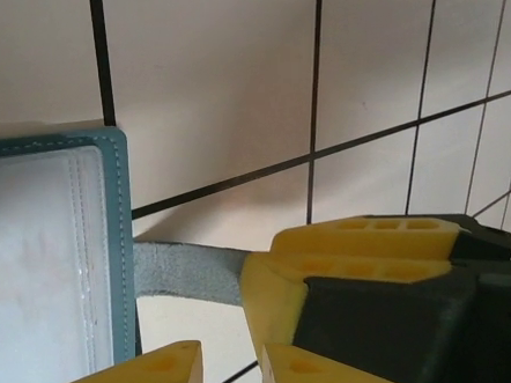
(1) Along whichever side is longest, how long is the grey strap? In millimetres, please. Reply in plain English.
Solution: Physically, the grey strap is about 38 millimetres in length.
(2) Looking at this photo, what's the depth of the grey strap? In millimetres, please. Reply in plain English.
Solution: In this image, the depth of the grey strap is roughly 164 millimetres.
